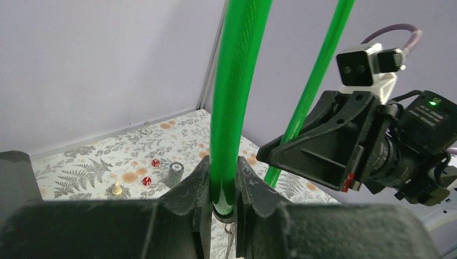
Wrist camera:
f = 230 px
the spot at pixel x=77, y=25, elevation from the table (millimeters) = 333
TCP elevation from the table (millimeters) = 421
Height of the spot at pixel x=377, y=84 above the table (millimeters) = 474
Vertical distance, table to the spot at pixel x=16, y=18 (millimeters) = 338
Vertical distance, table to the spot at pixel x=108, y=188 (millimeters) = 0
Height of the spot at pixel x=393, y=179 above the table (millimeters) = 386
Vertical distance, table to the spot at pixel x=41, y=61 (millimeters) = 250
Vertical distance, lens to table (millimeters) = 513
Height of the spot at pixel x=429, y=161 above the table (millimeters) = 414
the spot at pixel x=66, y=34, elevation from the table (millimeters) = 312
